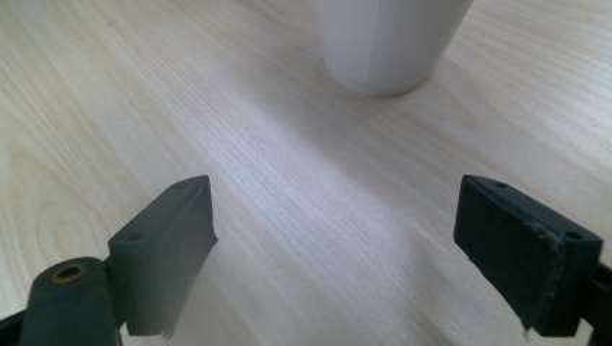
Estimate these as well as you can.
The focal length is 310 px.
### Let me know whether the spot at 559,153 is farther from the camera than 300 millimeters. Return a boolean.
False

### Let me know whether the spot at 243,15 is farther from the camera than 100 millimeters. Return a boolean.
True

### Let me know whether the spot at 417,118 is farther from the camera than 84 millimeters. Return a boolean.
True

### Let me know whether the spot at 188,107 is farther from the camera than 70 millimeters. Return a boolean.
True

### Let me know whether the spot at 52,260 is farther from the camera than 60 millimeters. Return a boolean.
True

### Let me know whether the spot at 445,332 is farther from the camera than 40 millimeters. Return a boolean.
True

